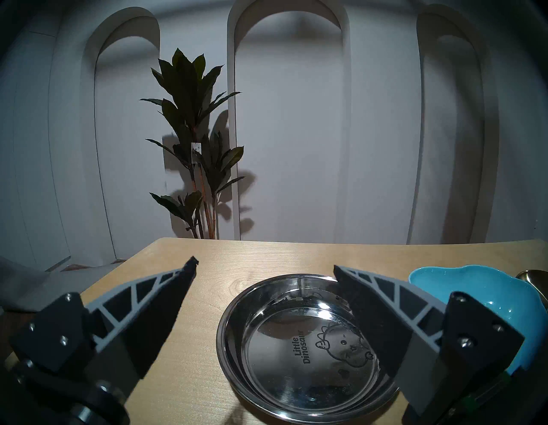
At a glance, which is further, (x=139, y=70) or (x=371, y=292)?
(x=139, y=70)

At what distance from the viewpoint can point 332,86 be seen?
140.6cm

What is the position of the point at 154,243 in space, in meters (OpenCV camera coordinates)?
(-0.290, 0.082, 0.500)

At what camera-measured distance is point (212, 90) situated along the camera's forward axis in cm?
129.7

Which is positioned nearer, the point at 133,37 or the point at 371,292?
the point at 371,292

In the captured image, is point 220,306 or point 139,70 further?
point 139,70

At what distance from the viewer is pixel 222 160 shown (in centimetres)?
136.4

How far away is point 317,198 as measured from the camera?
162.4 cm

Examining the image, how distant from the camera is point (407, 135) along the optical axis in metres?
1.28

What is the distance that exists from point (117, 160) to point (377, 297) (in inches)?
84.57

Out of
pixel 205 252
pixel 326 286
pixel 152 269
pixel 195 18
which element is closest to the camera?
pixel 326 286

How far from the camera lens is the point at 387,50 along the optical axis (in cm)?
115.2

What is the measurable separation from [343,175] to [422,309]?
1.51 meters

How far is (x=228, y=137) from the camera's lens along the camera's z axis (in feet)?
4.51

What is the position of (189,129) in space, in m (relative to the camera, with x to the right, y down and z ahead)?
(-0.490, -0.499, 1.223)

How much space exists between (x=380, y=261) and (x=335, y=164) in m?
1.26

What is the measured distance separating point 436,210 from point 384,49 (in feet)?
4.27

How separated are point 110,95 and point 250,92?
1214 mm

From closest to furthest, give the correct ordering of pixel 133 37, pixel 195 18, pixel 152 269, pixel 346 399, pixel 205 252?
pixel 346 399
pixel 152 269
pixel 205 252
pixel 195 18
pixel 133 37

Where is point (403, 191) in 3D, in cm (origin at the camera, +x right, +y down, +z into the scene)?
(92.9, -14.0, 137.8)

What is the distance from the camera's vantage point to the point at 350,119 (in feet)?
4.26

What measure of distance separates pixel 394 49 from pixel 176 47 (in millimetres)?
1452

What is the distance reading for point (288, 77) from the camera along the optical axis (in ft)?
4.65
